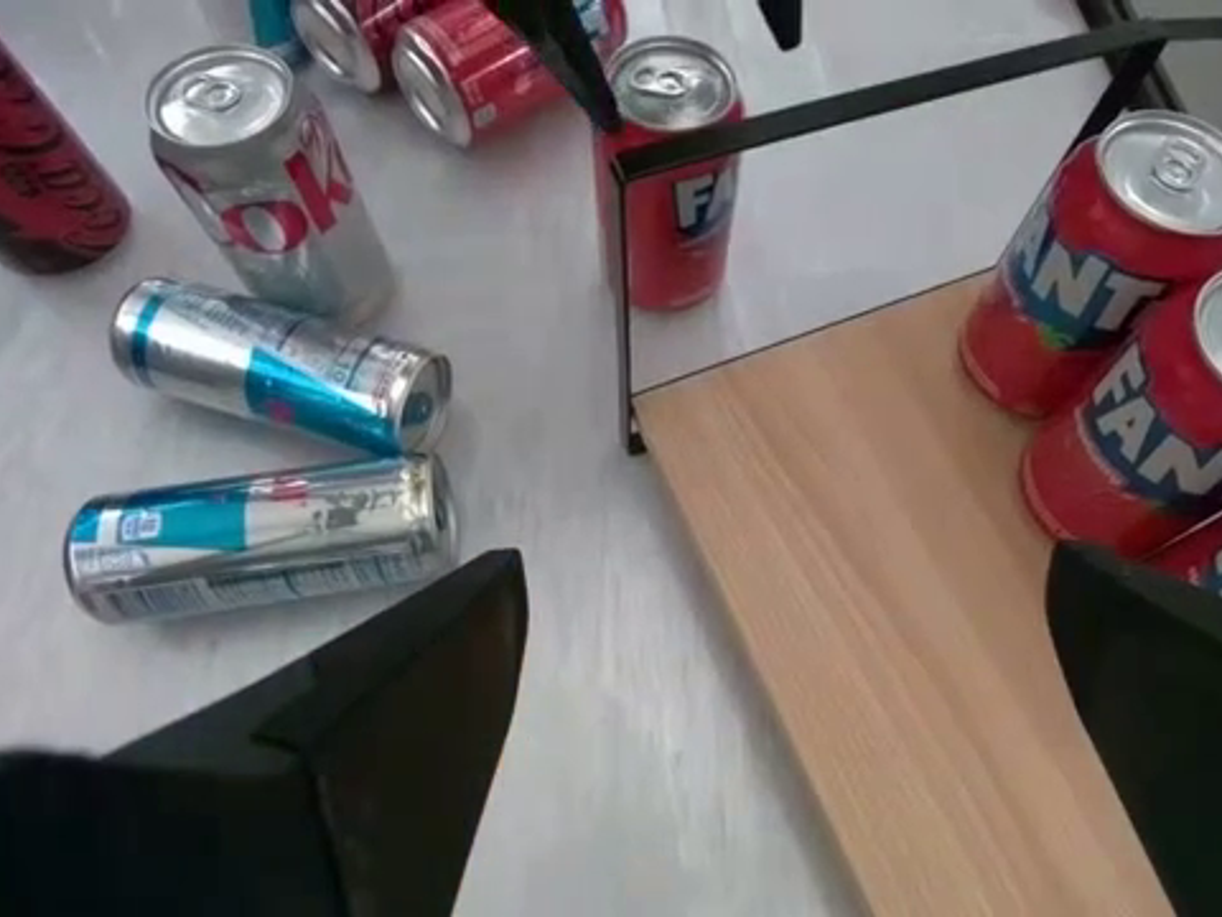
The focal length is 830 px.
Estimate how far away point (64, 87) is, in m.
0.465
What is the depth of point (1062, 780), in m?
0.306
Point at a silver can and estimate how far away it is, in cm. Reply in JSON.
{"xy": [245, 143], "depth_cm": 30.5}
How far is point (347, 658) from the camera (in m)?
0.073
